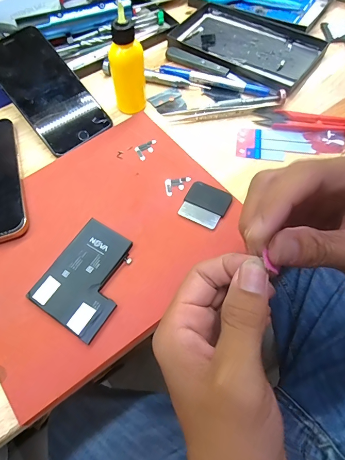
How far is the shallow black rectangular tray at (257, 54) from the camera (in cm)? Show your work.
Edges: (182, 21), (312, 70)
Real size ≈ 18.0 cm
Size in the image = √((312 - 182)² + (70 - 21)²) = 139 px
Focal length ≈ 320 px
Distance = focal length × real size / size in the image = 320 × 18.0 / 139 = 41.4 cm
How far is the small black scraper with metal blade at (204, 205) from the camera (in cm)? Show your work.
Edges: (185, 195), (225, 214)
Real size ≈ 4.1 cm
Size in the image = √((225 - 185)² + (214 - 195)²) = 44 px
Distance = focal length × real size / size in the image = 320 × 4.1 / 44 = 29.8 cm
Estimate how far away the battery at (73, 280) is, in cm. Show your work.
Edges: (122, 235), (56, 320)
Real size ≈ 9.1 cm
Size in the image = √((122 - 56)² + (320 - 235)²) = 108 px
Distance = focal length × real size / size in the image = 320 × 9.1 / 108 = 27.0 cm
